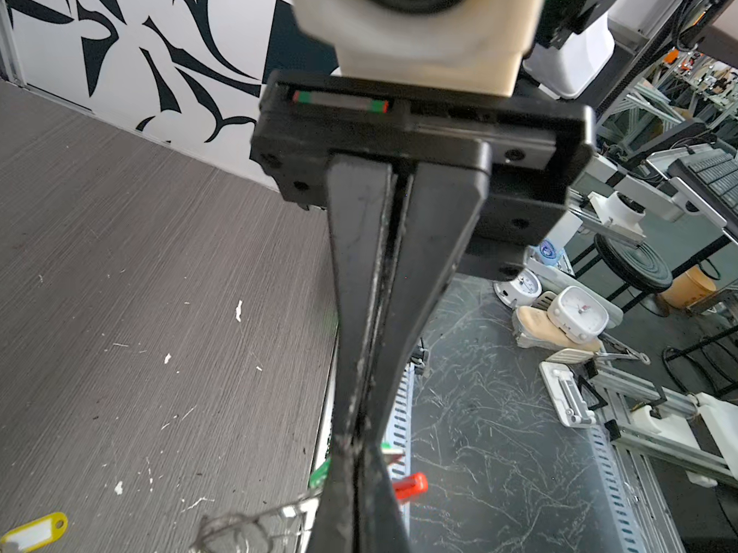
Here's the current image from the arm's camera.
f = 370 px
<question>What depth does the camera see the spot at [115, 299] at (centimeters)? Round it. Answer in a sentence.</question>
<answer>Its depth is about 48 centimetres.</answer>
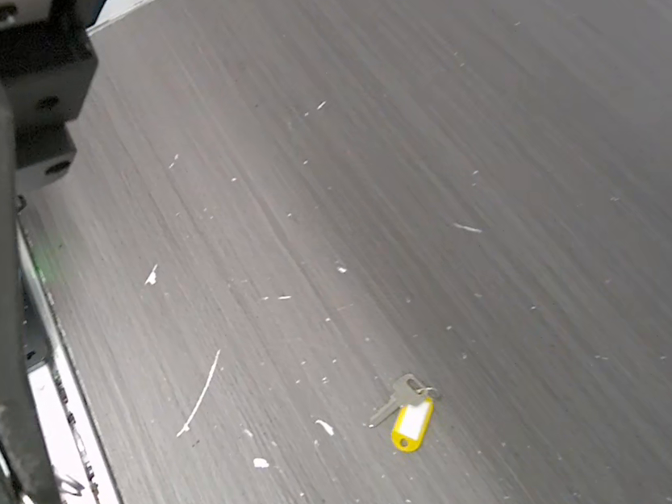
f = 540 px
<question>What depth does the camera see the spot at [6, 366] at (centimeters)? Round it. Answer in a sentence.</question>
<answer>Its depth is about 9 centimetres.</answer>
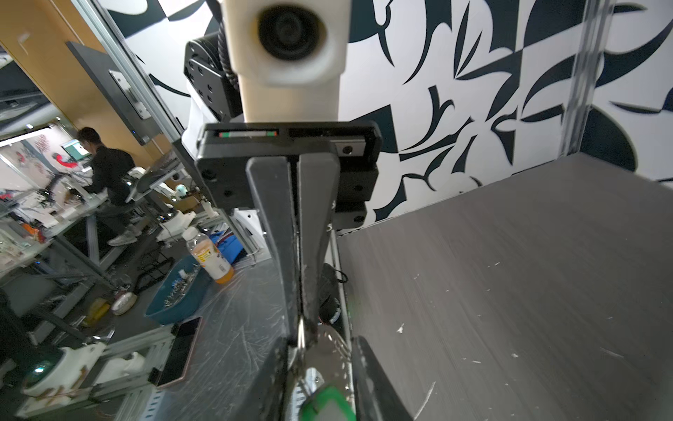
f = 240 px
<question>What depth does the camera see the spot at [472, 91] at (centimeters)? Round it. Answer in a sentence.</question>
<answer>Its depth is about 62 centimetres.</answer>
